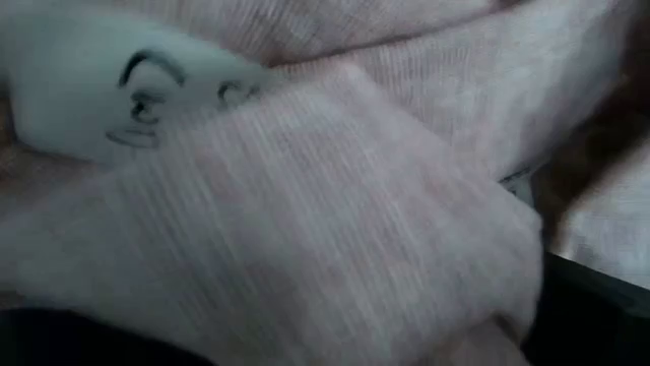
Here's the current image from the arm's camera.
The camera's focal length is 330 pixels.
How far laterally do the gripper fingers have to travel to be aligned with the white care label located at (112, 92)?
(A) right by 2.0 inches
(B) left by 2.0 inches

(B)

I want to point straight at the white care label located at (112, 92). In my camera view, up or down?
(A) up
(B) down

(A)

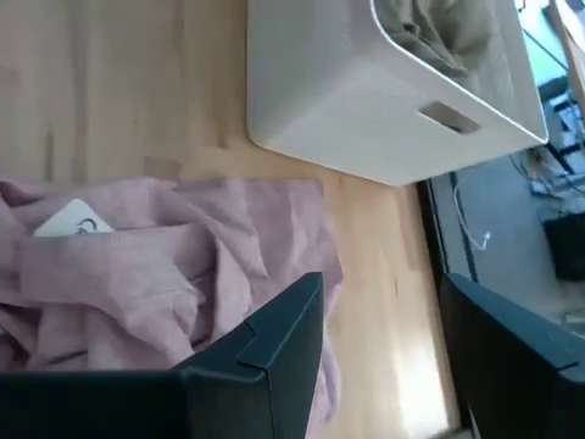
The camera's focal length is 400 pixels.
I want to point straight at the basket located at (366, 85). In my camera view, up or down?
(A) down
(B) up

(B)

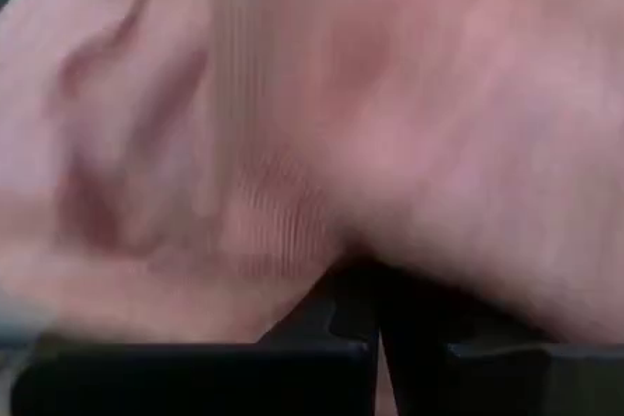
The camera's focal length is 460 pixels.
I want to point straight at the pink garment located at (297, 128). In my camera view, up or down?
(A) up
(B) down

(A)

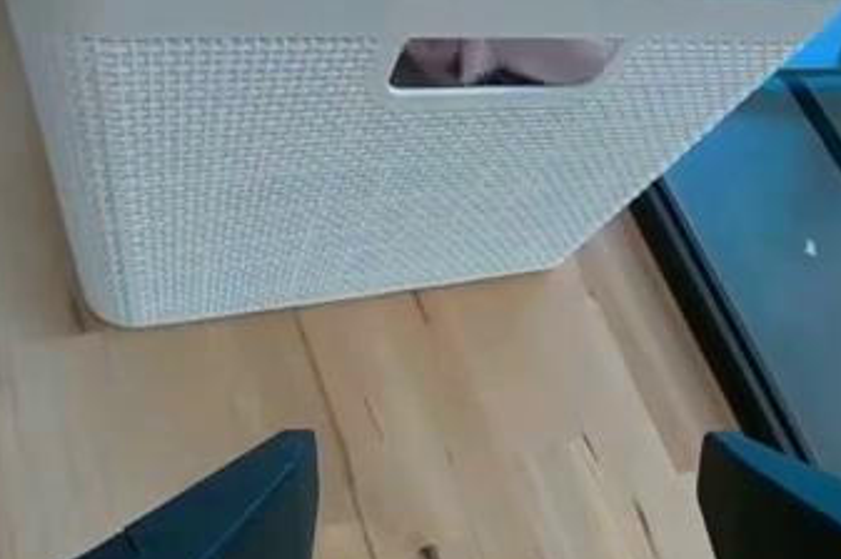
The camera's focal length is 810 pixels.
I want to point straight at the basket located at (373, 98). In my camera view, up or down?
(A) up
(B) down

(A)

